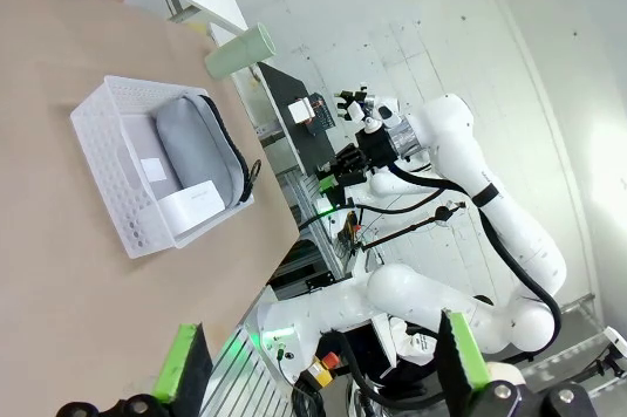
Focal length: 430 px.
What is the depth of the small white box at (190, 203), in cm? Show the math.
Actual size: about 4.7 cm
Edge pixels: (184, 189), (200, 223)
Size in the image = sqrt((200 - 184)^2 + (223 - 189)^2) = 38 px
Depth = focal length * actual size / size in the image = 430 * 4.7 / 38 = 53.2 cm
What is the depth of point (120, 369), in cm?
38.9
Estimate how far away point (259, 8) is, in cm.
337.9
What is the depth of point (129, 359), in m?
0.408
